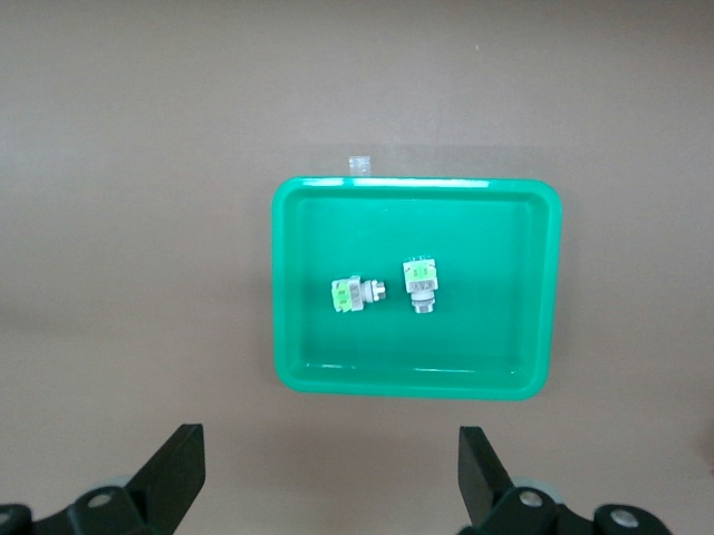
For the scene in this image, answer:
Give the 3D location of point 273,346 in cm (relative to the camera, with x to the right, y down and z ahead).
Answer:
(-10.5, 9.0, 52.6)

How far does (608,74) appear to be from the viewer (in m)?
0.476

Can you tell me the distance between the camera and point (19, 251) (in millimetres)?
564

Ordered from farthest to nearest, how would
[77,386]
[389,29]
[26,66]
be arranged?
1. [77,386]
2. [26,66]
3. [389,29]

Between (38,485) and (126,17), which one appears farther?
(38,485)

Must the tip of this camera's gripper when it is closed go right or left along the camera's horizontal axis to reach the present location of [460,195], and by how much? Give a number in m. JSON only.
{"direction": "right", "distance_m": 0.127}

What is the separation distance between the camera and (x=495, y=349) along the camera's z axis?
21.39 inches

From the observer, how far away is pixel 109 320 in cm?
57.4

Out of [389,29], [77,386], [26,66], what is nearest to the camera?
[389,29]

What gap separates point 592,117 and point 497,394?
34.0 centimetres

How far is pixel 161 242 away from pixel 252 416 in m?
0.261

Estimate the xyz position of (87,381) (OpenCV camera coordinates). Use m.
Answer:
(-0.379, 0.152, 0.595)

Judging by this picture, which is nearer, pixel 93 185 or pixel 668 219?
pixel 668 219

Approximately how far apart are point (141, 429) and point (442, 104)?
0.588m

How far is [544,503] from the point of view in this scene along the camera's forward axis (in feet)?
0.335

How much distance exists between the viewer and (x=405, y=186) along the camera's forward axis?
49.3 centimetres

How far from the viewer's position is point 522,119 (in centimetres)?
49.1

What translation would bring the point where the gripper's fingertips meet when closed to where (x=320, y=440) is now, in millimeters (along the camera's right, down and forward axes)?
(-44, 167, 423)

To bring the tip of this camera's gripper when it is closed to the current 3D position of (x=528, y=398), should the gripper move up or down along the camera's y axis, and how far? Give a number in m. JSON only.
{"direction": "down", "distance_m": 0.091}

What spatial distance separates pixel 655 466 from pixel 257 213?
0.609 m

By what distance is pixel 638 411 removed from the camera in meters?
0.548

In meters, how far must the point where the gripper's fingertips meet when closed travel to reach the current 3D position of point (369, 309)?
0.381

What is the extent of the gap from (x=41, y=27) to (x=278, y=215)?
0.360 meters

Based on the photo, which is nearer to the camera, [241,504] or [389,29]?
[389,29]

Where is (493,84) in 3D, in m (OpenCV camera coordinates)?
(0.150, -0.213, 0.486)

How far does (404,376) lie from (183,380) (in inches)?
11.74

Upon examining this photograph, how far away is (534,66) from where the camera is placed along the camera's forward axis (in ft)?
1.573
